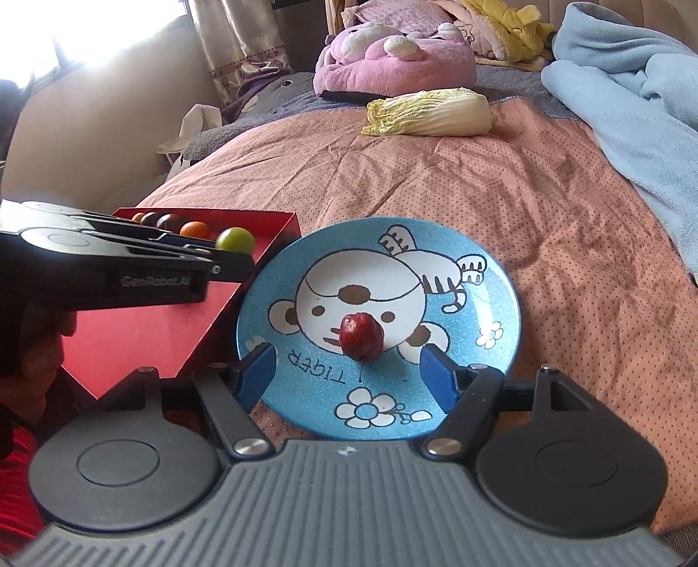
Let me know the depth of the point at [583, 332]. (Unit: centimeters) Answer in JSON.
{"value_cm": 19}
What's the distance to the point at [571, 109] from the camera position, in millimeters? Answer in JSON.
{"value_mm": 461}
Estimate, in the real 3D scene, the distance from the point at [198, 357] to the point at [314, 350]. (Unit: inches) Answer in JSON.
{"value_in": 3}
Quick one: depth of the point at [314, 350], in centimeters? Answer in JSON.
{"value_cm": 24}
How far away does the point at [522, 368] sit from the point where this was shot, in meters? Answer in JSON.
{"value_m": 0.19}
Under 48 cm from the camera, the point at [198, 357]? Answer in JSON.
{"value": true}
